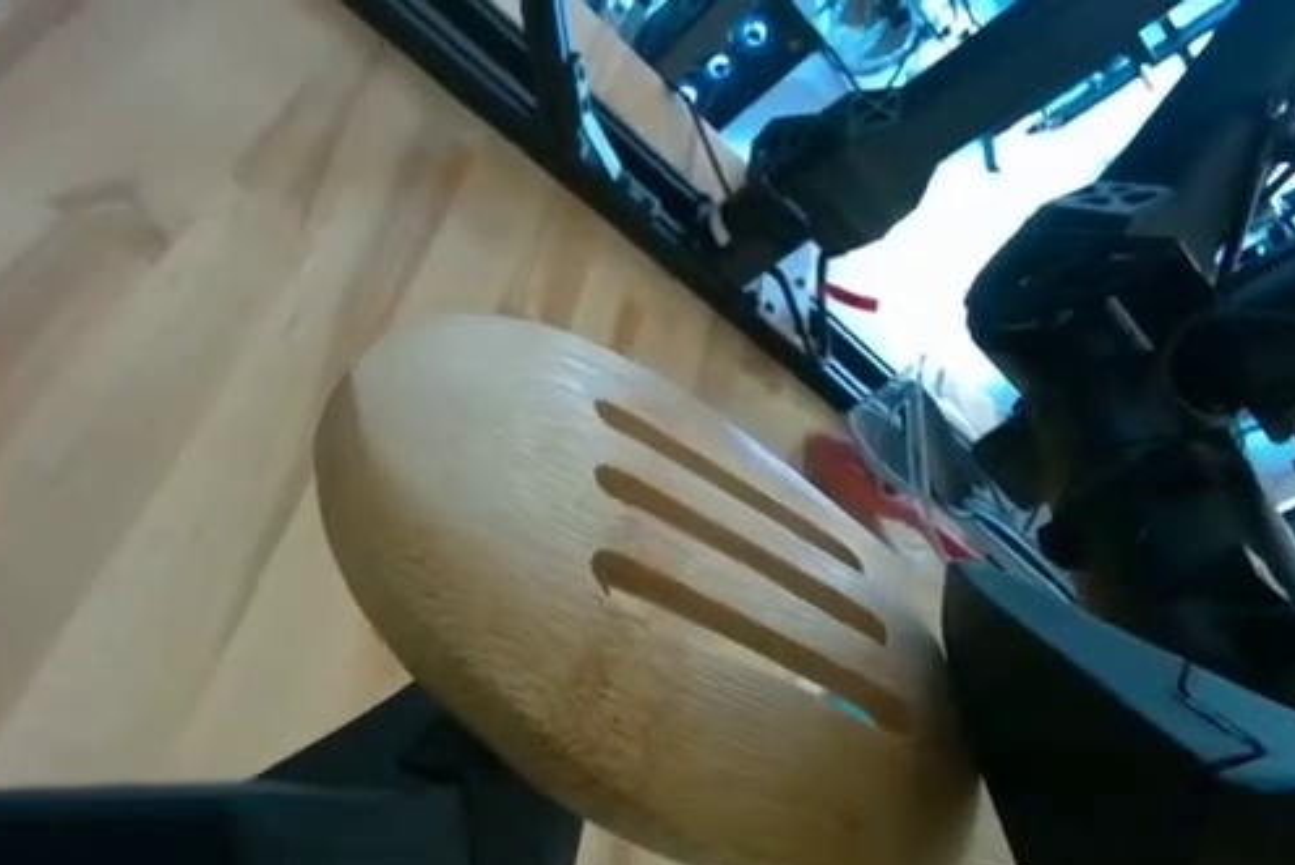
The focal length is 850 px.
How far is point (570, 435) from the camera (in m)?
0.08
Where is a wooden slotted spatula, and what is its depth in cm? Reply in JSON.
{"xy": [640, 602], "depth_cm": 7.3}
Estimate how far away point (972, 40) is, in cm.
44.5
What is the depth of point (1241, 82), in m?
0.30
